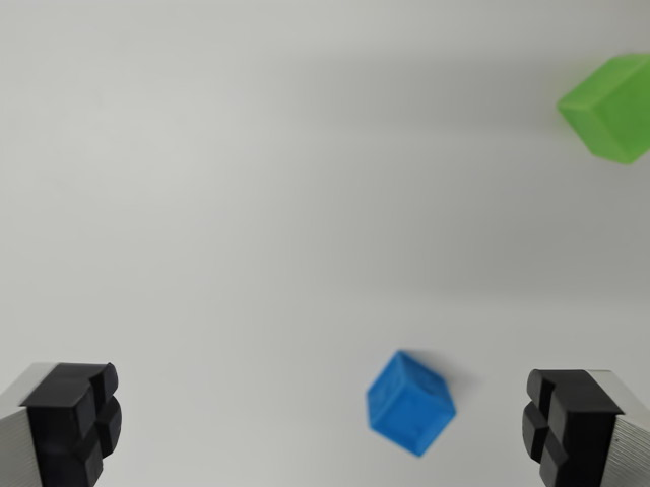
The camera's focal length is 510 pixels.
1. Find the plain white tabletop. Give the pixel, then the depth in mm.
[254, 203], 433 mm
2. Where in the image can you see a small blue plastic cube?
[410, 403]
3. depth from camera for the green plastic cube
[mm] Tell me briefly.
About 359 mm.
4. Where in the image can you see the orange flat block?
I can't see the orange flat block here.
